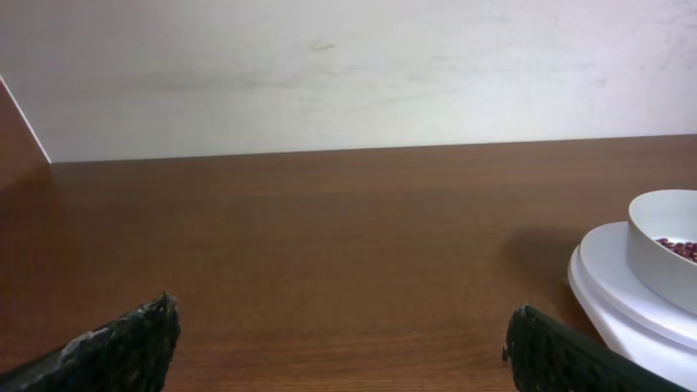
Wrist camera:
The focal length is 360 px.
Tell me if the scale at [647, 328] is further right than the fingers.
1) Yes
2) No
-> 1)
Camera view: the white bowl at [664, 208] left or right of the gripper?
1) left
2) right
-> 2)
Does pointing the jaws straight at the scale require an upward or a downward shift in the gripper camera image?
1) down
2) up
-> 1)
Is the white bowl still farther away than 0.1 m along the line the tool tip is pointing?
1) No
2) Yes
-> 2)
